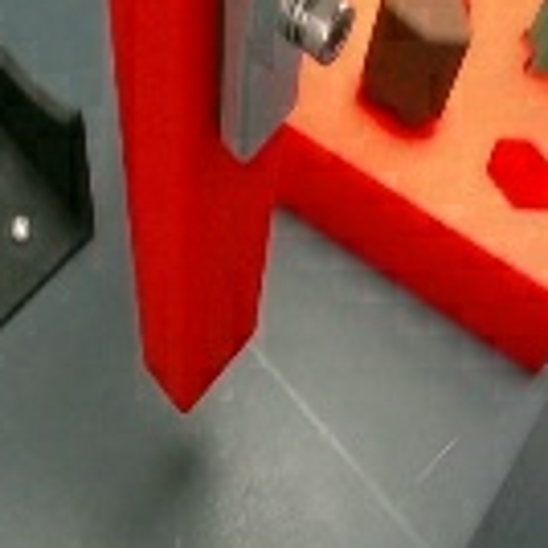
[INFO] measured depth of point (x=394, y=545): 29.7 centimeters.
[INFO] Distance (point (x=75, y=251), point (x=177, y=529)): 12.0 centimeters.
[INFO] nearer to lens (point (x=177, y=529) / point (x=116, y=181)): Point (x=177, y=529).
